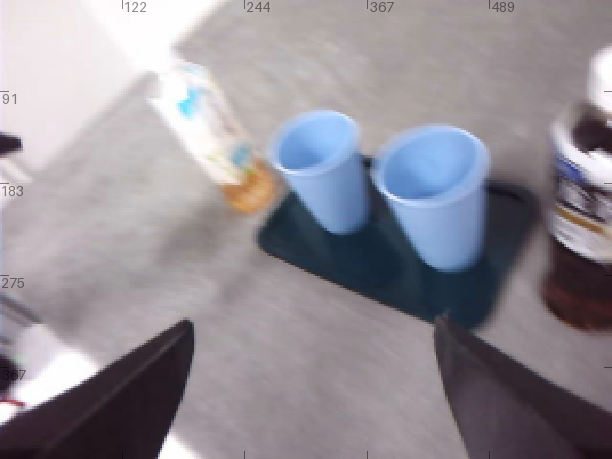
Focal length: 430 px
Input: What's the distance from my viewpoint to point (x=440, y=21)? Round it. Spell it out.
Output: sixty-four centimetres
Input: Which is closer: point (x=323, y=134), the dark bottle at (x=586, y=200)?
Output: the dark bottle at (x=586, y=200)
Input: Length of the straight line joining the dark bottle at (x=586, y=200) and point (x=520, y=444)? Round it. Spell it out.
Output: nineteen centimetres
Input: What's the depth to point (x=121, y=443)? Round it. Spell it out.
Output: nine centimetres
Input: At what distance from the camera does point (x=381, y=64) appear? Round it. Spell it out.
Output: sixty-two centimetres
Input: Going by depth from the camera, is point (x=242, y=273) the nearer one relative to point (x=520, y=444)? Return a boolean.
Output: false
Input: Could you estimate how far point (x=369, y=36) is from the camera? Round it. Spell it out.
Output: sixty-eight centimetres
